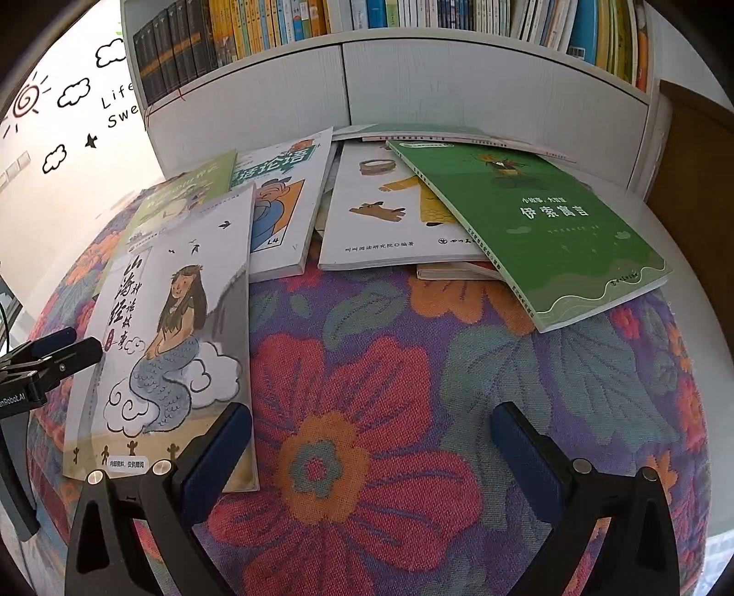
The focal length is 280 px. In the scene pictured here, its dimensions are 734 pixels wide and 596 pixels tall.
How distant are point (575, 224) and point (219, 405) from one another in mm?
236

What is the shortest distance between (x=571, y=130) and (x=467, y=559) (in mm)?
498

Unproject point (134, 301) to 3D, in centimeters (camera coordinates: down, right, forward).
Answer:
(-1.7, -17.5, 15.5)

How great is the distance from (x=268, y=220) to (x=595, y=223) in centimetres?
24.2

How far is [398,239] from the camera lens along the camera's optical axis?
0.15 m

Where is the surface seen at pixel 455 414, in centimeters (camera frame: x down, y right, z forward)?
(3.7, 3.5, 10.8)

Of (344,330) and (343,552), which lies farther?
(344,330)

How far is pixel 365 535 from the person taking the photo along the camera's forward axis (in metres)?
0.08

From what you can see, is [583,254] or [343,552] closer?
[343,552]

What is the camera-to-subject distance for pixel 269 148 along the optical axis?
1.221 feet

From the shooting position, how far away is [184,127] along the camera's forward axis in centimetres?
38.2

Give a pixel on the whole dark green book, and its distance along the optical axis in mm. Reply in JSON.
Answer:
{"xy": [545, 225], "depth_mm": 146}

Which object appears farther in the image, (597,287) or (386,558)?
(597,287)

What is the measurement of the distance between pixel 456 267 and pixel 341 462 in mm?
113

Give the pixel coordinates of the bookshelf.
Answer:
(458,82)

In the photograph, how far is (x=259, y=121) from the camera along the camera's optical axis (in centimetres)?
37.7

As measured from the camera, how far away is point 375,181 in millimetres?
199

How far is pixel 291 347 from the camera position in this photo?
5.20 inches

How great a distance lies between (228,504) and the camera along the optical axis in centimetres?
8.8
